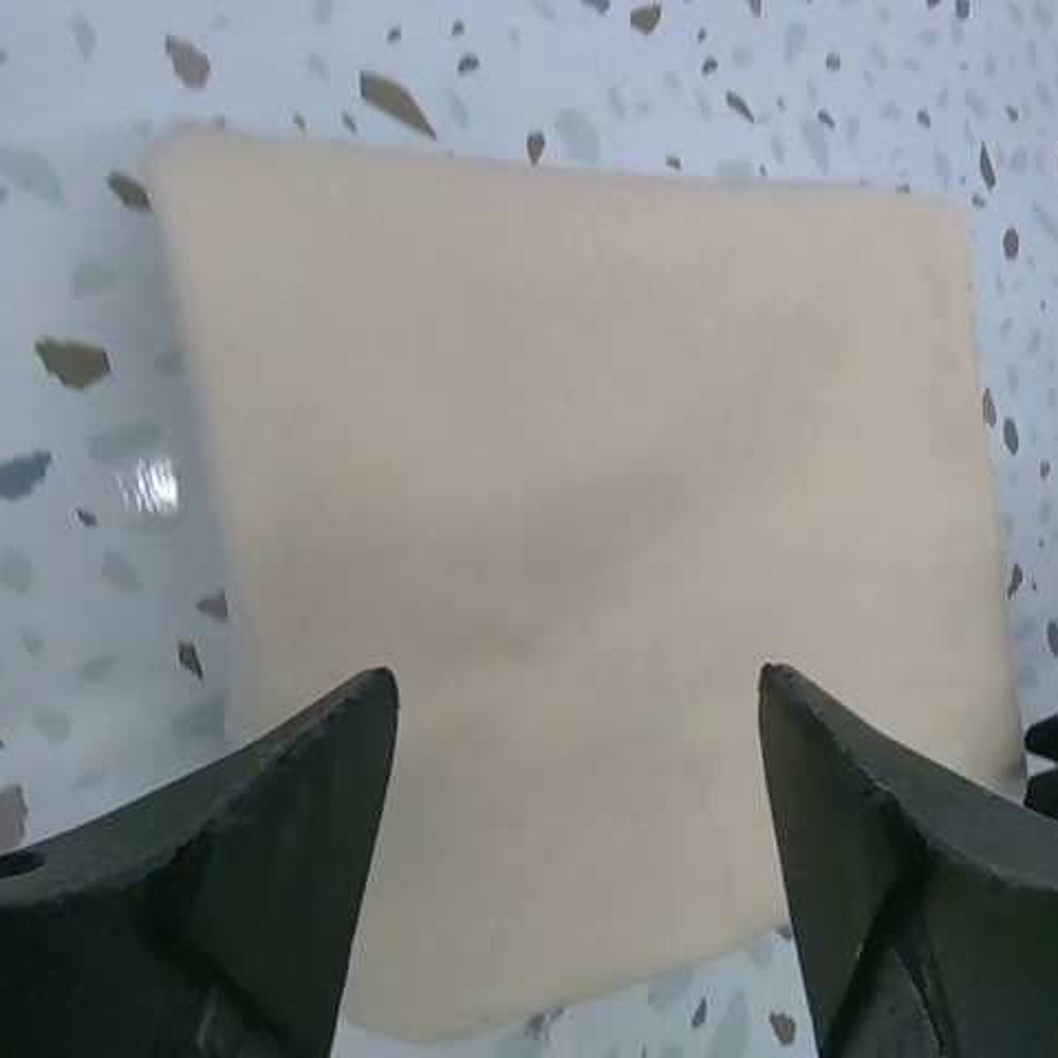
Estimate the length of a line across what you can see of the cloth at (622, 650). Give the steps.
True span ≈ 27.0 cm
Edge pixels: (550, 170), (670, 967)
Apparent span = √((670 − 550)² + (967 − 170)²) = 806 px
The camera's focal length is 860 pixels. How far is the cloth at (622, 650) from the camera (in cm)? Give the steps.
Distance = focal length × true span ÷ apparent span = 860 × 27.0 ÷ 806 = 28.8 cm
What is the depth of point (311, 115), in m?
0.30
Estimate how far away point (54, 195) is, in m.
0.26
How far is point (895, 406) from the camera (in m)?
0.34
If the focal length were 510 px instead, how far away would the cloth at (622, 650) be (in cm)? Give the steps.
Distance = focal length × true span ÷ apparent span = 510 × 27.0 ÷ 806 = 17.1 cm
